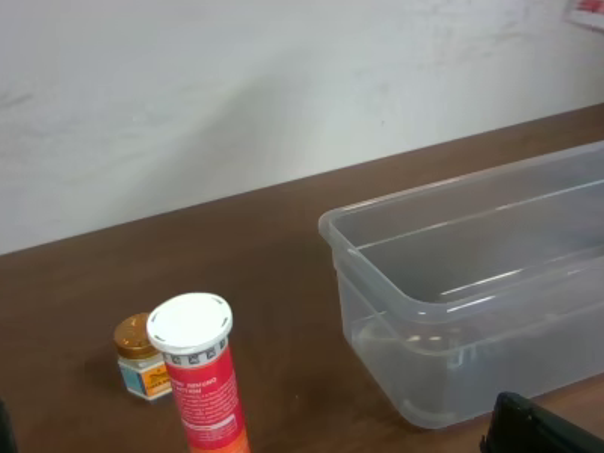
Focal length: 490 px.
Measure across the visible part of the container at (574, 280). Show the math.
Physical size ≈ 15.9 cm
Edges: (520, 161), (576, 381)
Size in pixels = √((576 − 520)² + (381 − 161)²) = 227 px
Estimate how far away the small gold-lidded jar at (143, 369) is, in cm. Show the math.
Physical size ≈ 6.0 cm
Edges: (126, 319), (153, 399)
Size in pixels = √((153 − 126)² + (399 − 319)²) = 84 px
Distance = focal length × physical size / size in pixels = 490 × 6.0 / 84 = 35.0 cm
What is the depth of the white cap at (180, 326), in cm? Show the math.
Physical size ≈ 3.1 cm
Edges: (150, 336), (230, 310)
Size in pixels = √((230 − 150)² + (336 − 310)²) = 84 px
Distance = focal length × physical size / size in pixels = 490 × 3.1 / 84 = 18.1 cm
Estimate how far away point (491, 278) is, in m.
0.395
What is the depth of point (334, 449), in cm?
29.3
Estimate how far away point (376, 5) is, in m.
0.610
